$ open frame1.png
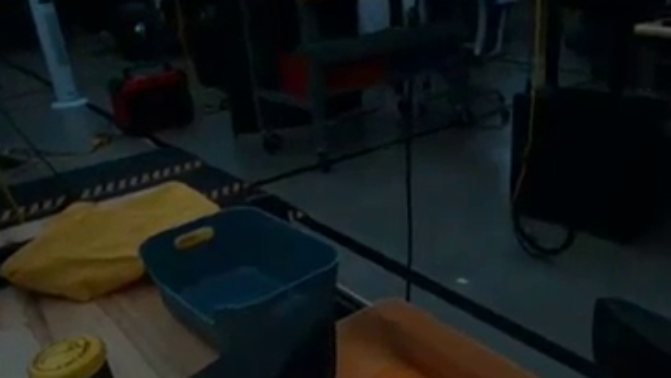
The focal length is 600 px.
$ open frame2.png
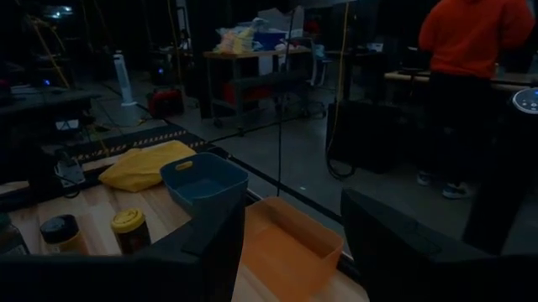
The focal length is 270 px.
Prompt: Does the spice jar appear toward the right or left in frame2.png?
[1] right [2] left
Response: [2]

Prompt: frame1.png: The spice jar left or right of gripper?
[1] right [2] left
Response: [2]

